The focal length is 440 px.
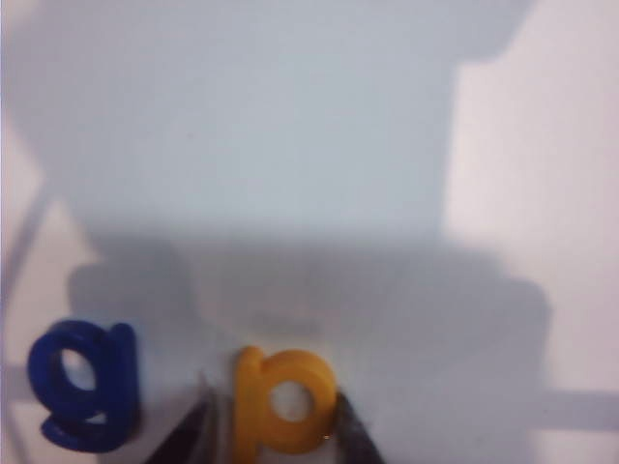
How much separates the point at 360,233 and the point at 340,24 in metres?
0.038

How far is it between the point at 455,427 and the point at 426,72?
0.075 m

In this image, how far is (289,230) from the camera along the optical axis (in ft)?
0.285

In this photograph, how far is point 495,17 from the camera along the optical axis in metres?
0.074

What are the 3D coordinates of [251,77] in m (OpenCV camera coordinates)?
(-0.011, -0.027, 0.079)

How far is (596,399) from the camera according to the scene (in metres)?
0.093

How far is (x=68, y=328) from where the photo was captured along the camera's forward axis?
0.093 m

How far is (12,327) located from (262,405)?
2.30 inches

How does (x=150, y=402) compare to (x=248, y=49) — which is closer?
(x=248, y=49)

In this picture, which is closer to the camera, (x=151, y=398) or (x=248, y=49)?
(x=248, y=49)

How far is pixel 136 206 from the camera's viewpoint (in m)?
0.088

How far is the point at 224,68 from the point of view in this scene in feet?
0.259

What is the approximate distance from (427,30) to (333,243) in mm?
41

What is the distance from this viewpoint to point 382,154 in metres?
0.081

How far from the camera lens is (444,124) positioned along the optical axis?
79 millimetres

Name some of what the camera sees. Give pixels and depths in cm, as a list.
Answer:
- dark blue letter [85,386]: 10.0 cm

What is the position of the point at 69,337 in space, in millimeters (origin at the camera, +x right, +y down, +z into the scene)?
(-52, 22, 93)
